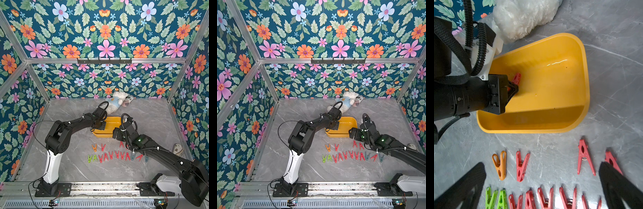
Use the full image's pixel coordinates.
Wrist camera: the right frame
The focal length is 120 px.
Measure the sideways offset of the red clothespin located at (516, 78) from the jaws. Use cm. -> 5.8 left
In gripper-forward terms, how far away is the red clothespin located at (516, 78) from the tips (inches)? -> 9.3
